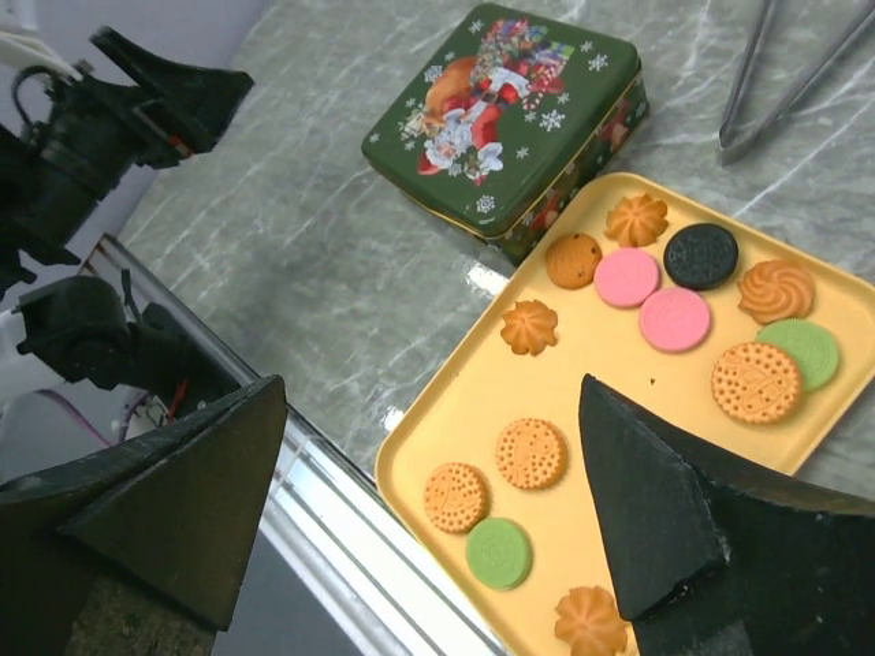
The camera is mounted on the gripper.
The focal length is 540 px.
Would the gripper still be short of the dark disc after advancing 300 millimeters in the direction it points? True or false?
false

Would the gripper still be short of the yellow tray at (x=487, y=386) after advancing 80 millimeters in the direction it points? True or false?
true

Would the gripper still be short of the lid after advancing 100 millimeters in the direction it points? True or false?
true

